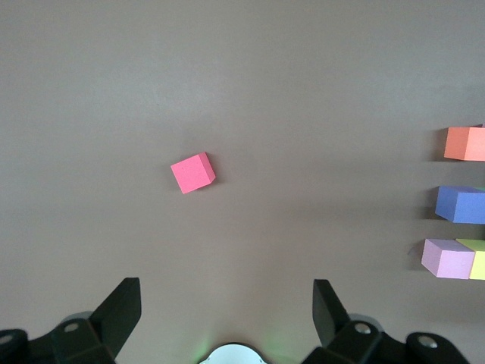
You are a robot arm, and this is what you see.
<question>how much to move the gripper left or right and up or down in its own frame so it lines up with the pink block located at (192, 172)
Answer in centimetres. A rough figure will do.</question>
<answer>It's 9 cm to the left and 5 cm up.</answer>
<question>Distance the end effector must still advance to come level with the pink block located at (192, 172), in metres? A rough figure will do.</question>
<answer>About 0.41 m along the axis.</answer>
